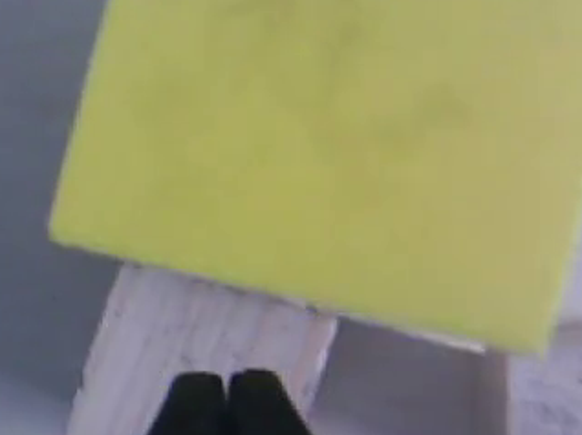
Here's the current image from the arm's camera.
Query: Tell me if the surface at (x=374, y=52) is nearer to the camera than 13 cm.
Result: Yep
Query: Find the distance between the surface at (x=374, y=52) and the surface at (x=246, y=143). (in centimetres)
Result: 1.8 cm
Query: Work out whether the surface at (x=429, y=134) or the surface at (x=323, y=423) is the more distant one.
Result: The surface at (x=323, y=423)
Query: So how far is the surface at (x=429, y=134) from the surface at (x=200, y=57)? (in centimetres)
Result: 2.8 cm
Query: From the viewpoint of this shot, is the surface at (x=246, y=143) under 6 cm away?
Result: Nope
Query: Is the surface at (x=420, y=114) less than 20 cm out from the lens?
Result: Yep
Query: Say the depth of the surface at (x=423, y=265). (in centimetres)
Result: 10.5 cm
